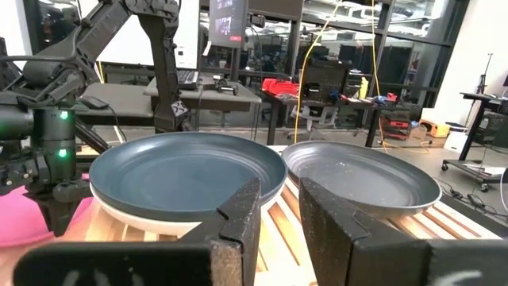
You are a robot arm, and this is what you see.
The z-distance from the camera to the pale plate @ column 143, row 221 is 0.188 meters.
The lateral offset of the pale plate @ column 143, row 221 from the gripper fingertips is 0.096 meters to the left.
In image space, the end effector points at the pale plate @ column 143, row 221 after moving down.
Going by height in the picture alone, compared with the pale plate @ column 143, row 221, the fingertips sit higher.
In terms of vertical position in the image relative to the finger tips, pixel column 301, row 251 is further down.
